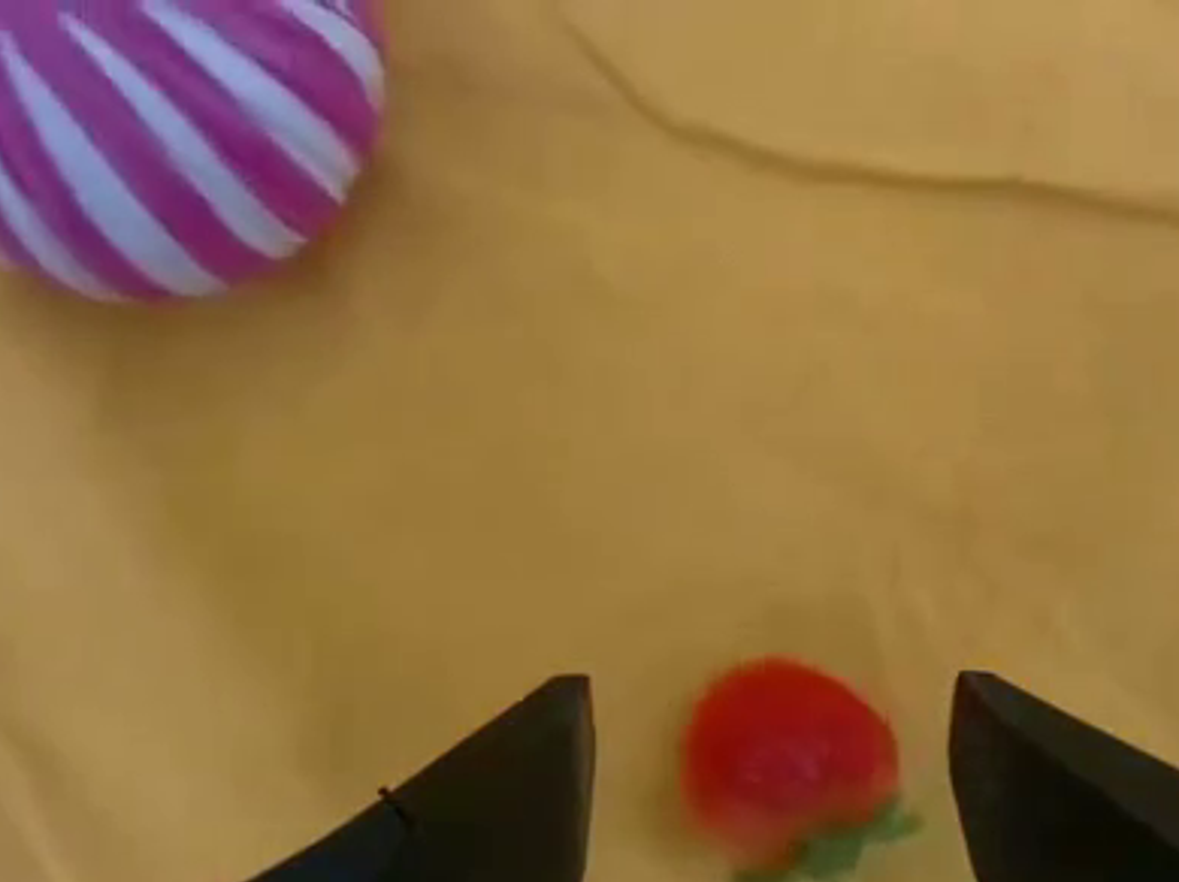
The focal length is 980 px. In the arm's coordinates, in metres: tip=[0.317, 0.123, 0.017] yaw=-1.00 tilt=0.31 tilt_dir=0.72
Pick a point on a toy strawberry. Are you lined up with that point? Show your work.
Toy strawberry: at (793, 798)
Where the gripper would land: (760, 693)
Error right in the image ~ 0.004 m
Error up in the image ~ -0.012 m
Image right, in the arm's axes = (cos(yaw), sin(yaw)) = (cos(-1.00), sin(-1.00)) = (0.540, -0.841)
Image up, in the arm's axes = (-sin(yaw), cos(yaw)) = (0.841, 0.540)
Move = error right * image right + error up * image up = 0.004 * (0.540, -0.841) + (-0.012) * (0.841, 0.540) = (-0.008, -0.010) m
New position = tip + move = (0.317, 0.123) + (-0.008, -0.010) = (0.309, 0.113) m
Distance to move = sqrt((-0.008)**2 + (-0.010)**2) = 0.013 m
Lined up (within 0.02 m)? 0.013 < 0.02, so yes
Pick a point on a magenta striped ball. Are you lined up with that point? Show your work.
Magenta striped ball: at (128, 137)
Where the gripper would land: (760, 693)
Error right in the image ~ -0.061 m
Error up in the image ~ 0.058 m
Image right, in the arm's axes = (cos(yaw), sin(yaw)) = (cos(-1.00), sin(-1.00)) = (0.540, -0.841)
Image up, in the arm's axes = (-sin(yaw), cos(yaw)) = (0.841, 0.540)
Move = error right * image right + error up * image up = -0.061 * (0.540, -0.841) + 0.058 * (0.841, 0.540) = (0.016, 0.083) m
New position = tip + move = (0.317, 0.123) + (0.016, 0.083) = (0.333, 0.206) m
Distance to move = sqrt(0.016**2 + 0.083**2) = 0.085 m
Lined up (within 0.02 m)? 0.085 >= 0.02, so no
